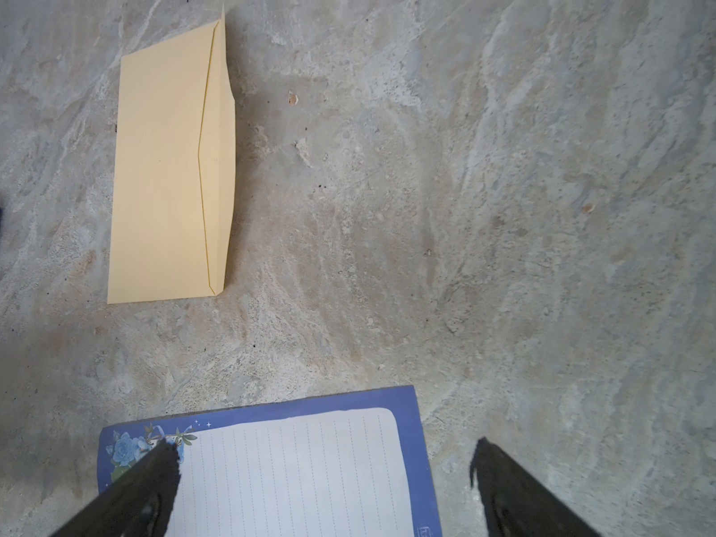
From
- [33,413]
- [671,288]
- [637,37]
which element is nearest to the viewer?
[671,288]

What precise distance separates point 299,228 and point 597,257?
17.4 centimetres

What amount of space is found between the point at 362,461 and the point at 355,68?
24.7 cm

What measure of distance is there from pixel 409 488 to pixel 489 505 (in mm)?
107

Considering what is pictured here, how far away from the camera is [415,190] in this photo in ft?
0.663

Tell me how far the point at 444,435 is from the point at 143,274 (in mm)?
250

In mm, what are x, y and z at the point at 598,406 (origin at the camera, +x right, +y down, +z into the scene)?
(122, 67, 165)

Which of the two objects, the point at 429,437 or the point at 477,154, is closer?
the point at 429,437

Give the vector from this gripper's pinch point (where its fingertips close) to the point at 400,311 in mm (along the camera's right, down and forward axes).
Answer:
(37, -31, 101)

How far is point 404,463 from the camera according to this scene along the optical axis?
17.5 cm

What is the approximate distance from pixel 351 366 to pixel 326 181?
0.120 m

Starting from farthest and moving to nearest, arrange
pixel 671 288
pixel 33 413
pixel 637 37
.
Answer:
pixel 33 413 → pixel 637 37 → pixel 671 288

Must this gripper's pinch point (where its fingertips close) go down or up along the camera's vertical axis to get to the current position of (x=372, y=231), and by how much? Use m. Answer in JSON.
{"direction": "up", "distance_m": 0.078}

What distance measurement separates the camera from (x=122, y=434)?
21.2cm

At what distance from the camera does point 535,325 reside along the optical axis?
17.7 cm

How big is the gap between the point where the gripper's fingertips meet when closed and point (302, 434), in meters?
0.111

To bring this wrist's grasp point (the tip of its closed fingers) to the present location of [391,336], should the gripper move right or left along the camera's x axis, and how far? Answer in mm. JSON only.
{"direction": "right", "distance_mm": 32}

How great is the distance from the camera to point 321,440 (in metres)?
0.186

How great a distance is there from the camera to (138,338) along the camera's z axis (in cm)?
22.4

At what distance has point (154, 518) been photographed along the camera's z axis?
0.071m

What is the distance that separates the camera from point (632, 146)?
7.24 inches

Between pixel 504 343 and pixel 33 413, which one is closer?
pixel 504 343

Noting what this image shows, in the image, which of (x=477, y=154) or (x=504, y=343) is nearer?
(x=504, y=343)

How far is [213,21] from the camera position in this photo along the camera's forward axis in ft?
0.853

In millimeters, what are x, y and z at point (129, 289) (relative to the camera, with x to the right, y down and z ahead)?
(-192, 16, 232)

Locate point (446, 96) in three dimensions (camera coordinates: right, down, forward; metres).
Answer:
(0.055, -0.102, 0.208)

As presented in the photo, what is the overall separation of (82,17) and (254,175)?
0.281 m
